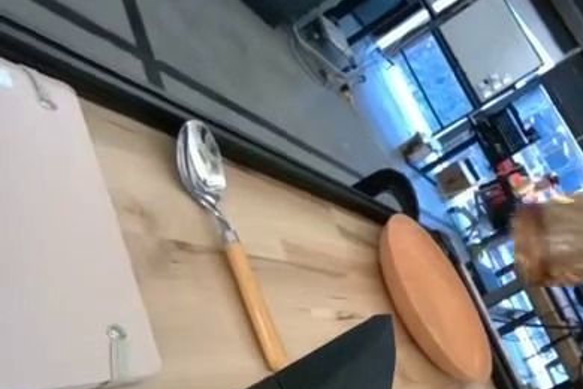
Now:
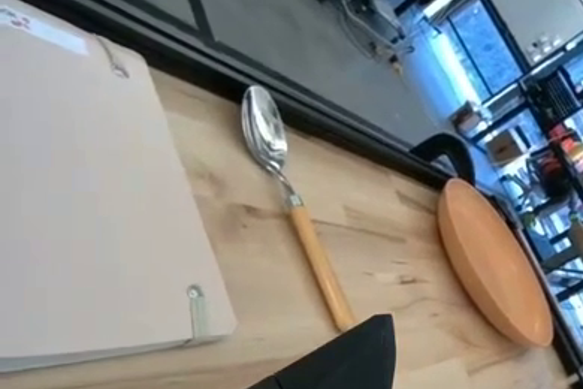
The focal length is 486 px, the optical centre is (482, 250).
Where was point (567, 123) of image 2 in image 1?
[515, 158]
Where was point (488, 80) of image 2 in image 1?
[439, 112]
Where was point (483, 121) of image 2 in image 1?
[433, 153]
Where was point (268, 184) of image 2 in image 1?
[202, 220]
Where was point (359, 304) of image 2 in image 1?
[292, 341]
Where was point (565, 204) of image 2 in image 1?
[512, 236]
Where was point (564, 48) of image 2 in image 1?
[513, 86]
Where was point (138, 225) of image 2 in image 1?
[57, 262]
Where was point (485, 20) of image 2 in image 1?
[437, 54]
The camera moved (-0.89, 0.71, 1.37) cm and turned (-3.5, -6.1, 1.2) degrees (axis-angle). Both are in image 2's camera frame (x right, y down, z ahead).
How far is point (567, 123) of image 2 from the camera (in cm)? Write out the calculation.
In image 1: (515, 158)
Lens distortion: small
With the camera's turn undone = (515, 158) rotated by (3.5, 6.1, -1.2) degrees = (566, 124)
Disparity in x = 566 − 567 = -1 px, too small to triangulate
Depth by eye ≈ 442.8 cm
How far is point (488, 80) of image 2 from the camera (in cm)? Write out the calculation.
In image 1: (439, 112)
Lens distortion: small
With the camera's turn undone = (439, 112) rotated by (3.5, 6.1, -1.2) degrees = (487, 80)
Disparity in x = 487 − 488 = -1 px, too small to triangulate
Depth by eye ≈ 466.0 cm
